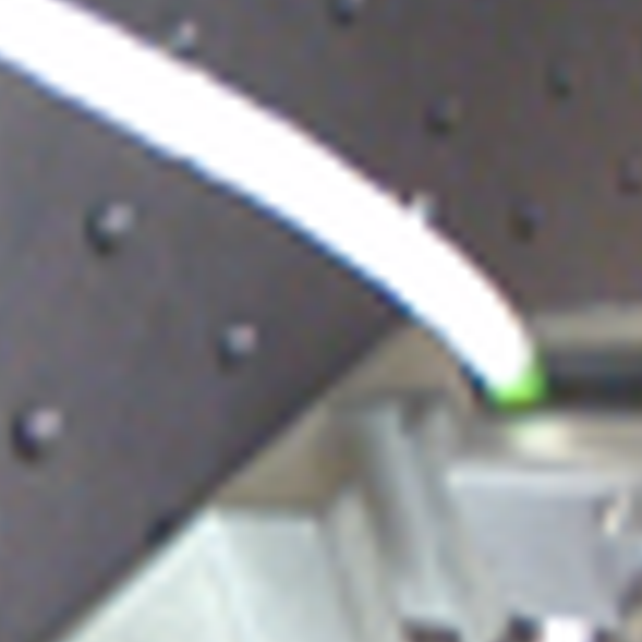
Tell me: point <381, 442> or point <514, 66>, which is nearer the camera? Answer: point <381, 442>
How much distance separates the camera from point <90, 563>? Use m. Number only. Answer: 0.174
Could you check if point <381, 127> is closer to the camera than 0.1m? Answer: nope
